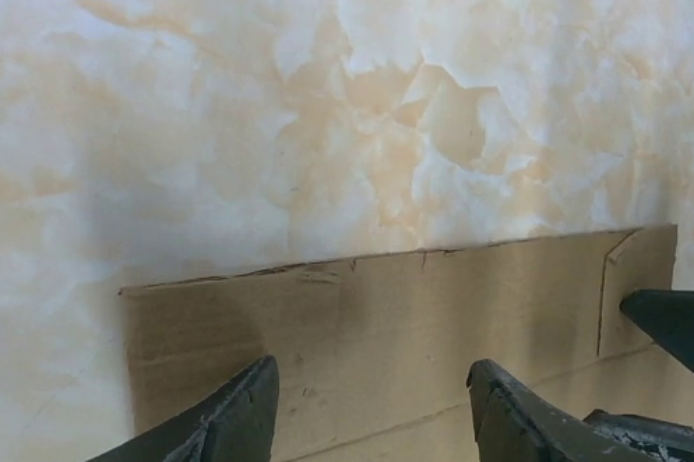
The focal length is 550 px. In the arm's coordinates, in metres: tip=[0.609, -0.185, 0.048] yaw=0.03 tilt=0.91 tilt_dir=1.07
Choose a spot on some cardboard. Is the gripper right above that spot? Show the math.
Cardboard: at (376, 338)
Spot straight below the gripper: (338, 358)
Offset right in the image ≈ 0.013 m
Offset up in the image ≈ 0.005 m
Image right, in the arm's axes = (cos(yaw), sin(yaw)) = (cos(0.03), sin(0.03)) = (1.000, 0.030)
Image up, in the arm's axes = (-sin(yaw), cos(yaw)) = (-0.030, 1.000)
Move = offset right · image right + offset up · image up = 0.013 · (1.000, 0.030) + 0.005 · (-0.030, 1.000) = (0.013, 0.005) m
Goal = tip + move = (0.609, -0.185) + (0.013, 0.005) = (0.622, -0.180) m
Distance to move = √(0.013² + 0.005²) = 0.014 m
Lined up (within 0.02 m)? 0.014 < 0.02, so yes
